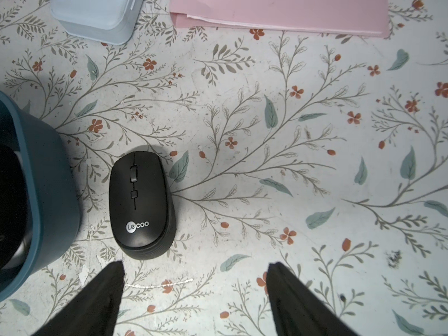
1. how far do I still have to push forward to be even with the black mouse near [140, 204]
Report lengths in inches. Digits only.
3.0
2. Which direction and how far sideways to align the fingertips with the black mouse near [140, 204] in inches? Digits only. Positive means right.
-2.1
